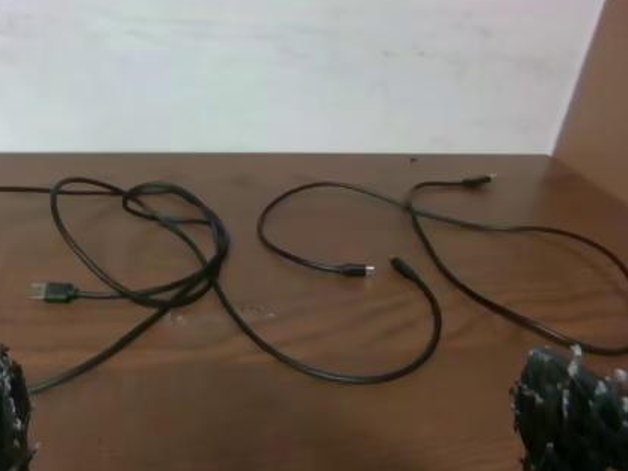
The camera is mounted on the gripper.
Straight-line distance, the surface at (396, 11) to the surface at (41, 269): 0.463 m.
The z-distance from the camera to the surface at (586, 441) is 0.078 m.
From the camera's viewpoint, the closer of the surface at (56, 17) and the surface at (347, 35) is the surface at (56, 17).
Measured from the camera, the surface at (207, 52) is 0.536 m away.
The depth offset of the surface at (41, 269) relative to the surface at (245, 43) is -0.170 m.
